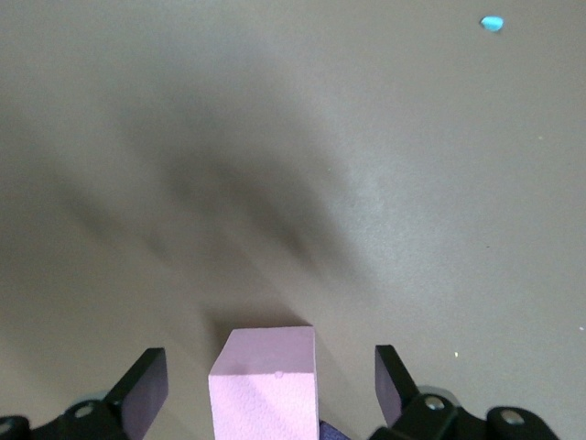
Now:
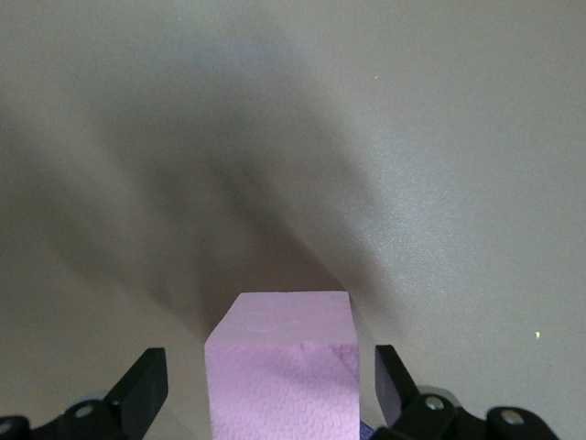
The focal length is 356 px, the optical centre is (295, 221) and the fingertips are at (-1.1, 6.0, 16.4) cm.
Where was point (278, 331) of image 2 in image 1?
[259, 363]
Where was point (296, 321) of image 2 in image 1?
[273, 354]
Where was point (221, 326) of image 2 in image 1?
[219, 359]
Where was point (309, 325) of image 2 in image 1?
[282, 358]
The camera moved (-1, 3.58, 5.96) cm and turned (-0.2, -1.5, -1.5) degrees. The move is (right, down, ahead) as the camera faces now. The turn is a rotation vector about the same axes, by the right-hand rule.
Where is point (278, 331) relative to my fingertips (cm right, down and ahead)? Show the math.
Same point in image 1: (259, 363)
Lens distortion: small
With the camera's turn undone = (259, 363) rotated by (0.2, 1.5, 1.5) degrees = (265, 360)
Parallax in y = 360 - 331 = 29 px
Pixels from centre = 360 - 221 = 139 px
Depth = (focal length * move down - pixels from centre * move ahead) / parallax = (356 * 3.58 - 139 * 5.96) / 29 = (1274.48 - 828.44) / 29 = 446.04 / 29 = 15.4 cm
Right of the camera = (x - centre x) * depth / focal length = (278 - 295) * 15.4 / 356 = -0.7 cm
Down from the camera = (y - centre y) * depth / focal length = (331 - 221) * 15.4 / 356 = 4.8 cm
Offset = (right, down, depth) - fingertips = (-0.7, 4.8, 15.4) - (-1.1, 6.0, 16.4) = (0.4, -1.2, -1.0) cm
Would the fingertips close on that exact spot? maybe
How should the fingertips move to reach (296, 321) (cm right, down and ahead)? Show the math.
Same point in image 1: (273, 354)
Lens distortion: small
With the camera's turn undone = (273, 354) rotated by (0.2, 1.5, 1.5) degrees = (279, 352)
Parallax in y = 352 - 321 = 31 px
Pixels from centre = 352 - 221 = 131 px
Depth = (focal length * move down - pixels from centre * move ahead) / parallax = (356 * 3.58 - 131 * 5.96) / 31 = (1274.48 - 780.76) / 31 = 493.72 / 31 = 15.9 cm
Right of the camera = (x - centre x) * depth / focal length = (296 - 295) * 15.9 / 356 = 0.0 cm
Down from the camera = (y - centre y) * depth / focal length = (321 - 221) * 15.9 / 356 = 4.5 cm
Offset = (right, down, depth) - fingertips = (0.0, 4.5, 15.9) - (-1.1, 6.0, 16.4) = (1.1, -1.5, -0.5) cm
Would the fingertips close on that exact spot? maybe
